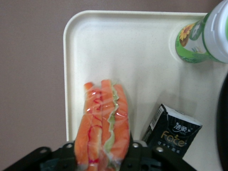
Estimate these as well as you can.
Input: how far are the fingertips from the tray located at (106, 42)? Tell me briefly.
Output: About 11.4 cm straight-line.
Input: Do you know how far the fingertips are from the black carton located at (174, 132)? Tell me briefly.
Output: It's 8.3 cm.
Input: Left or right: where is the green-and-white bottle located at (206, 37) relative to the jaws? Tell me briefly.
Output: My answer: right.
Input: What two moves in the plane normal to the approach direction would put the TCP in line with the sandwich located at (103, 121)? Tell me briefly.
Output: 0.2 cm left and 2.3 cm up, roughly.
